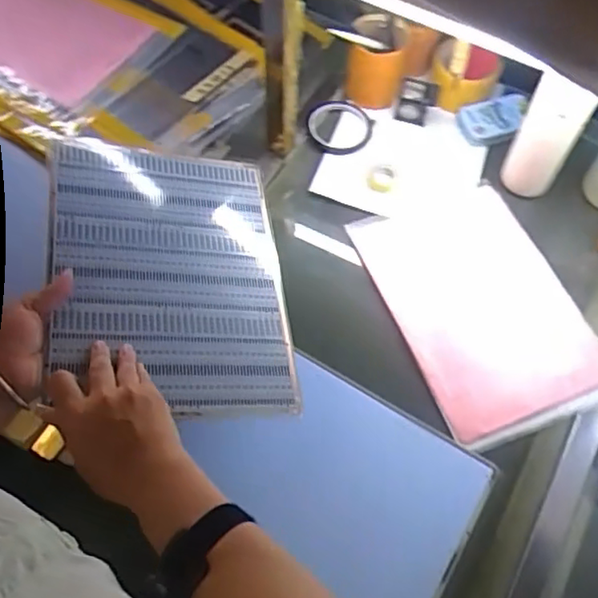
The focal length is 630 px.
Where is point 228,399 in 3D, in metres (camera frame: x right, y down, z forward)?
(-0.066, 0.094, 0.589)

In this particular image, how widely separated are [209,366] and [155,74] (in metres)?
0.494

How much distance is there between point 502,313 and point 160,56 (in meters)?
0.598

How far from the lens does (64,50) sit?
0.925 metres

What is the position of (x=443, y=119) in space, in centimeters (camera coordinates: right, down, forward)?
(20.4, -25.3, 88.9)

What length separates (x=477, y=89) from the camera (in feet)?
2.830

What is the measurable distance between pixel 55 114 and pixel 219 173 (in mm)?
298

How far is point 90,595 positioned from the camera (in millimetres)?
310

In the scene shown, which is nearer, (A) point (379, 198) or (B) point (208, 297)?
(B) point (208, 297)

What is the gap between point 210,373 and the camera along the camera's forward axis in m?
0.597

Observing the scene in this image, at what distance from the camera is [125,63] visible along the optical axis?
91.0 cm

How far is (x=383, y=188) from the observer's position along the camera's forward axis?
2.740ft

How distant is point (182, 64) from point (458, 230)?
449 millimetres

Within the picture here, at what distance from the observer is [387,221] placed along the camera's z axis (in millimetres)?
823

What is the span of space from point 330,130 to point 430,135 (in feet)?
0.450

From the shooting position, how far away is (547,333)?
2.550ft

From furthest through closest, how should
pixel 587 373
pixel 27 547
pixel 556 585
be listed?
pixel 587 373, pixel 556 585, pixel 27 547

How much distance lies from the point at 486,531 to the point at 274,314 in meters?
0.314

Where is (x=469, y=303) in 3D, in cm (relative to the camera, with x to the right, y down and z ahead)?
(22.1, 0.6, 81.5)

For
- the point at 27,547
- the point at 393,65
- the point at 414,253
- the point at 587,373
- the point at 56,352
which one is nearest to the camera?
the point at 27,547

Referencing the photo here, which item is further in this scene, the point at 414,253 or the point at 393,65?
the point at 393,65

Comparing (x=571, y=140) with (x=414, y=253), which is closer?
(x=571, y=140)

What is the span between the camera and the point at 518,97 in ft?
2.906
